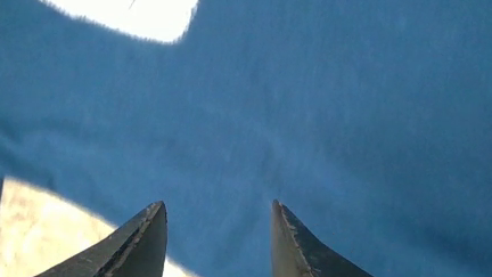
The lateral correction needed for the navy cloth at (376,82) is to the right.
The estimated depth of the navy cloth from the camera is 200 mm.
